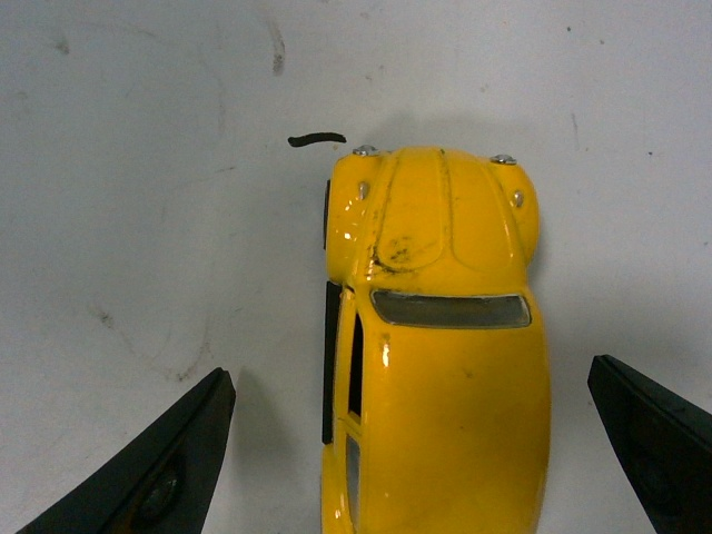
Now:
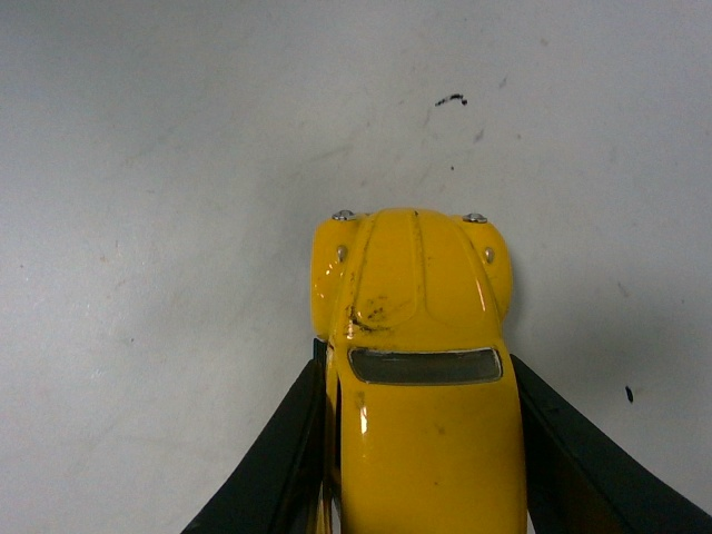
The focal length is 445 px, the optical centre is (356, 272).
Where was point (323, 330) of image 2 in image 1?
moved
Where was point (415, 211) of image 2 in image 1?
moved
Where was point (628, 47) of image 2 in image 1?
out of view
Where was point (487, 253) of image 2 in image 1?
moved
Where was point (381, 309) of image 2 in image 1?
moved
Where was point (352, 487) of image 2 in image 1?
moved
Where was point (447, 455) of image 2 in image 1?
moved
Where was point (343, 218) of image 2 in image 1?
moved
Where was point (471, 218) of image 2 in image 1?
moved
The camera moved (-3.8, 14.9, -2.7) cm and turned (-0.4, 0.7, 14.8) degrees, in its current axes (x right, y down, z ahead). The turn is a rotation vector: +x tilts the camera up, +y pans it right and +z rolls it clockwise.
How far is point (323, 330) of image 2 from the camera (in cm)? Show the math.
Same point in image 1: it moved, so can't triangulate
Estimated depth ≈ 9.3 cm
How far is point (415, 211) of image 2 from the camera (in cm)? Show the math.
Same point in image 1: it moved, so can't triangulate
Estimated depth ≈ 9.6 cm
